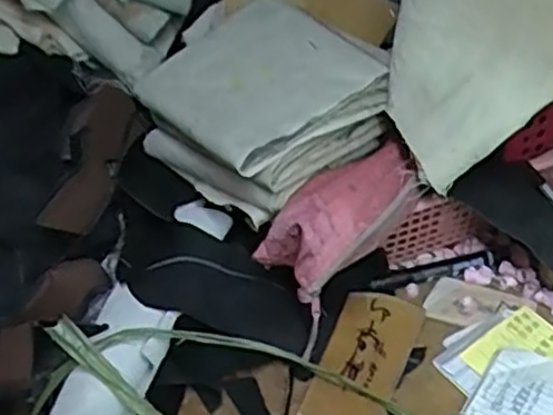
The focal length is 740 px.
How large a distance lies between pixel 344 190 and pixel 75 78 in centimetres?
30.3

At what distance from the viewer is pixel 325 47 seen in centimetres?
69.4

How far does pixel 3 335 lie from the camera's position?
634mm

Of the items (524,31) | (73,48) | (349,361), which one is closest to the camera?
(524,31)

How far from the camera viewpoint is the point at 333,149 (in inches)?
26.29

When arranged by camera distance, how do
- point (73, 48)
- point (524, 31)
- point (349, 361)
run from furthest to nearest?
1. point (73, 48)
2. point (349, 361)
3. point (524, 31)

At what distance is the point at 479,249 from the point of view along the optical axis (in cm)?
72.3

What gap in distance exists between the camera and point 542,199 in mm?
626

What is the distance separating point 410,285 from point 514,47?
239 millimetres

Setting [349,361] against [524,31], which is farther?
[349,361]

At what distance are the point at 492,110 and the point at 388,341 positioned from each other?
21.7cm

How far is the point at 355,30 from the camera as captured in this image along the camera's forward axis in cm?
76.6

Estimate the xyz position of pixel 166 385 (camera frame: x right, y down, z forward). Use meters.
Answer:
(-0.093, 0.151, 0.632)

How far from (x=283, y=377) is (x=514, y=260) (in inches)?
9.74

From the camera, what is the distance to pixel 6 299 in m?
0.72

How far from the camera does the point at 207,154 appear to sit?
643 millimetres

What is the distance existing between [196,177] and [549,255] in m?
0.32

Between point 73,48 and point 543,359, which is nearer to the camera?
point 543,359

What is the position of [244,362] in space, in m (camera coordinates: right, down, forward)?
(-0.028, 0.134, 0.642)

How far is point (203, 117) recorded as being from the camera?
627mm

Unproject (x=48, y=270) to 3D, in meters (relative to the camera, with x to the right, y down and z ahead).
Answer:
(-0.203, 0.057, 0.670)

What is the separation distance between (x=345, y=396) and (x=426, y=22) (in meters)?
0.32

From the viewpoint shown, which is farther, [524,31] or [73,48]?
[73,48]
